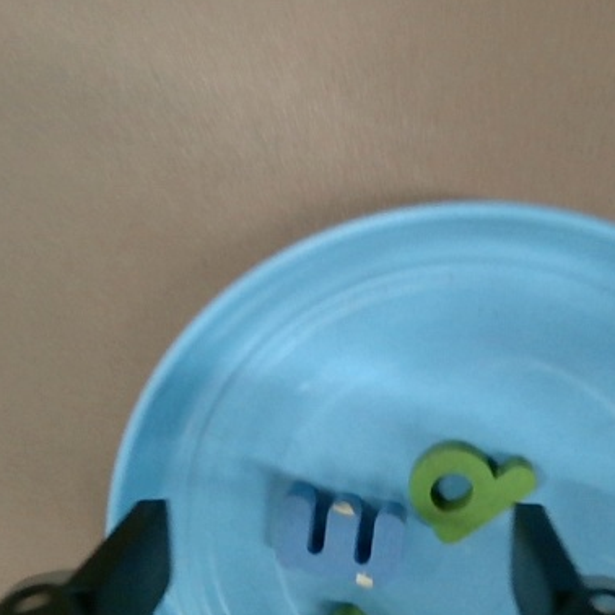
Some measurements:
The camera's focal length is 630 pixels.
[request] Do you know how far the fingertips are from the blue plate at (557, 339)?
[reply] 79 mm.
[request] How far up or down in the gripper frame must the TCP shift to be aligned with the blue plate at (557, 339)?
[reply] 52 mm up.
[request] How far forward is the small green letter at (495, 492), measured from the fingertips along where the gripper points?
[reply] 11 mm.
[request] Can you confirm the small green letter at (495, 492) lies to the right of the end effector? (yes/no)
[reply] Yes.
